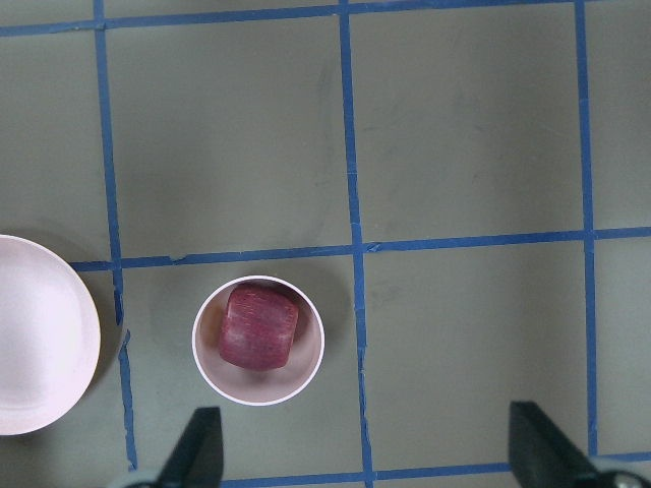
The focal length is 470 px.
- Estimate how far point <588, 469> lies from point <512, 263> in the physical scene. A rough figure will do.
- 15 in
- Estimate how far point <304, 382> lies from point <367, 378> in the physical scene. A rough figure will do.
- 3 in
- Estimate how far point <530, 238> lies from point <361, 277> in the physical scene. A rough figure will do.
- 7 in
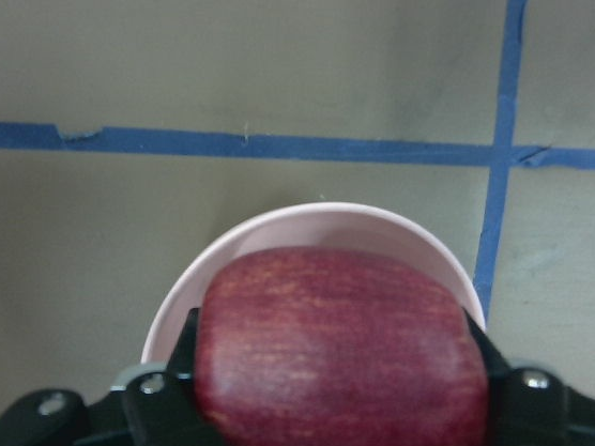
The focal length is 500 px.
- Estimate how far point <332, 256> lies from point <456, 280> in the physical scene. A rough figure will do.
- 4 in
- Estimate how far point <117, 171> lies from point <320, 268> in the physical scene. A rough figure will do.
- 4 in
- Estimate how far point <78, 360> lies from point <41, 165> in the physical scene. A rough figure will do.
- 3 in
